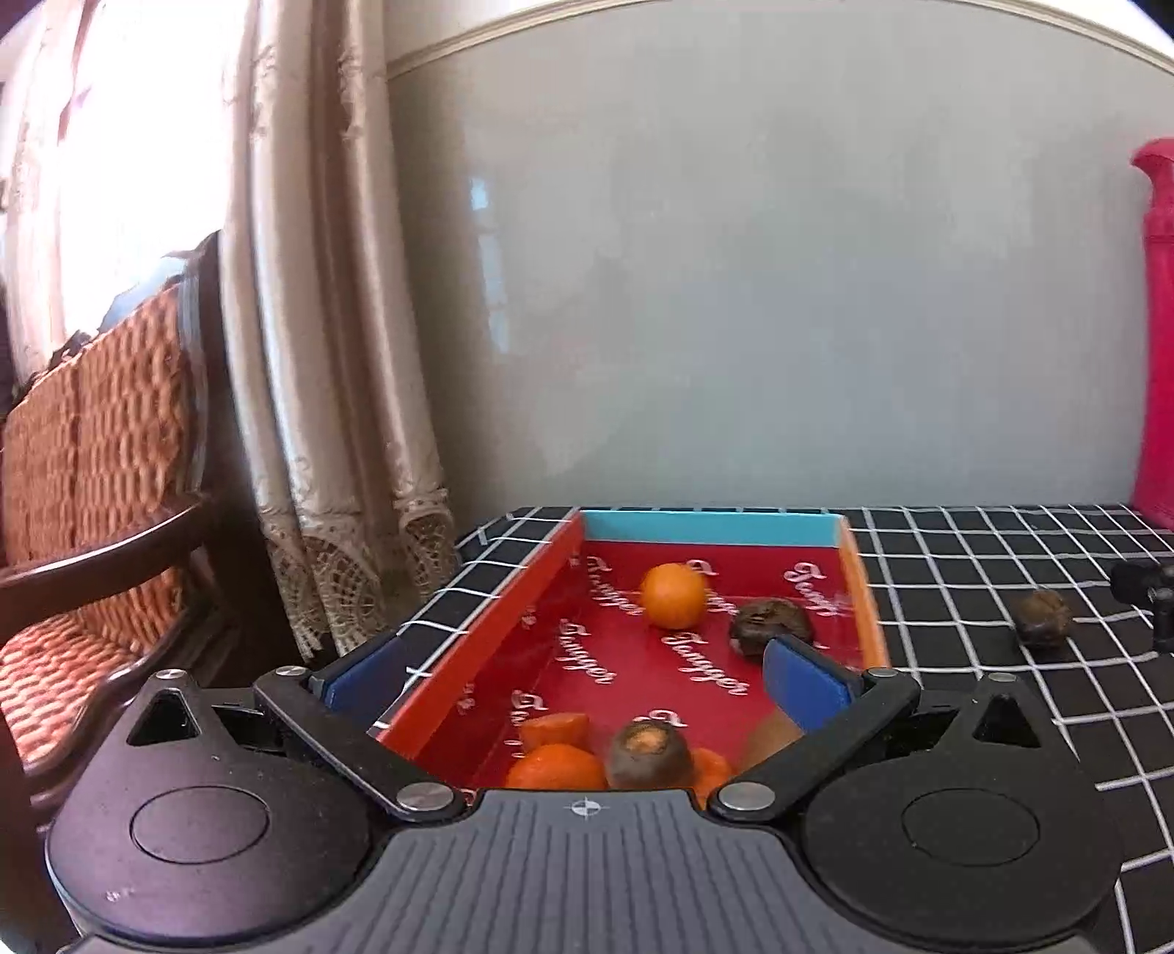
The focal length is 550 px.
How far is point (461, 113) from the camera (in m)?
0.484
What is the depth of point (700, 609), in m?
0.308
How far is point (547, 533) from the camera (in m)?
0.491
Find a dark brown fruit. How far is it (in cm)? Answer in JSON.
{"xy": [650, 753], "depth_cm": 16.7}
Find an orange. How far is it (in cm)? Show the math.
Location: (674, 591)
Endpoints: (673, 563), (673, 630)
Size in pixels = 630 - 563 = 67 px
Actual size ≈ 3.8 cm
Depth = focal length · actual size / size in pixels = 550 · 3.8 / 67 = 31.2 cm
